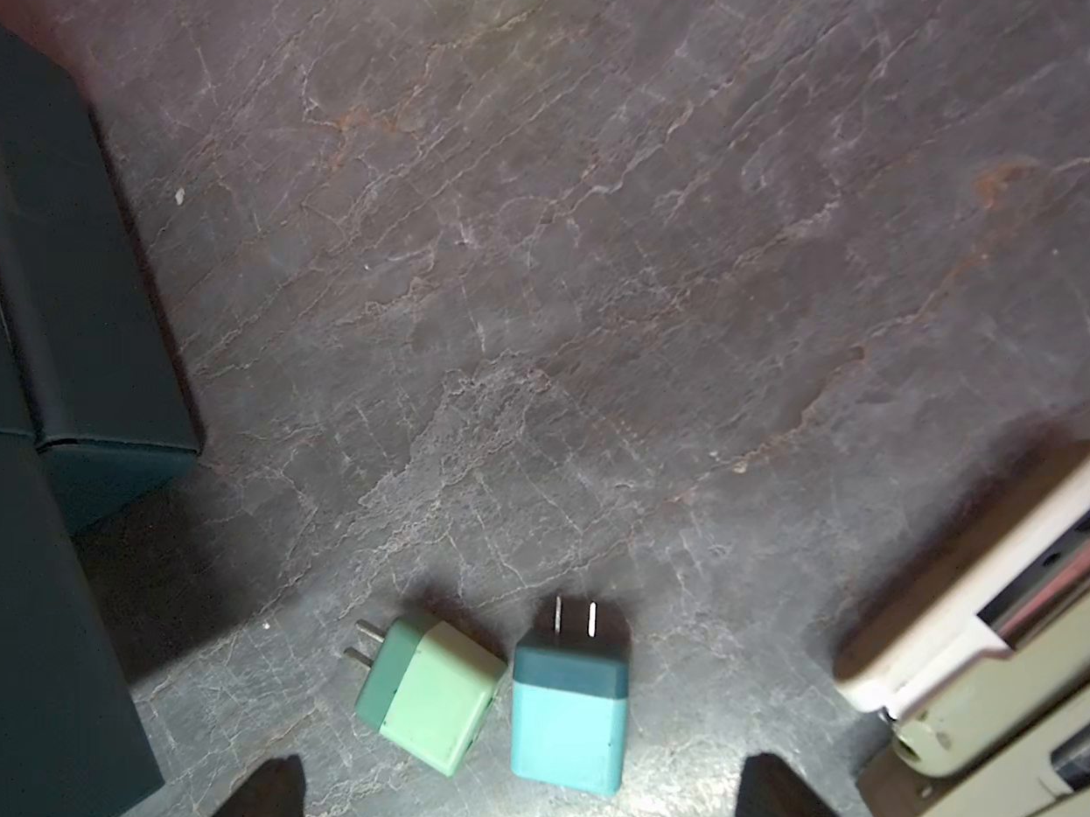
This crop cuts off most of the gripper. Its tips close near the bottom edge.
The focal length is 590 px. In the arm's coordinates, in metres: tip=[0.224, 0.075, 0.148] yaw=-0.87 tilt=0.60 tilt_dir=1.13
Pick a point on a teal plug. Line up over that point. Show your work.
Teal plug: pixel (565, 681)
Where the gripper would land: (615, 627)
Offset right in the image ~ -0.014 m
Offset up in the image ~ -0.014 m
Image right, in the arm's axes = (cos(yaw), sin(yaw)) = (cos(-0.87), sin(-0.87)) = (0.645, -0.764)
Image up, in the arm's axes = (-sin(yaw), cos(yaw)) = (0.764, 0.645)
Move = offset right * image right + offset up * image up = -0.014 * (0.645, -0.764) + (-0.014) * (0.764, 0.645) = (-0.020, 0.002) m
Target = tip + move = (0.224, 0.075) + (-0.020, 0.002) = (0.204, 0.077) m
Length of the move = sqrt((-0.020)**2 + 0.002**2) = 0.02010 m
Lined up before moving (within 0.02 m)? 0.02010 >= 0.02, so no
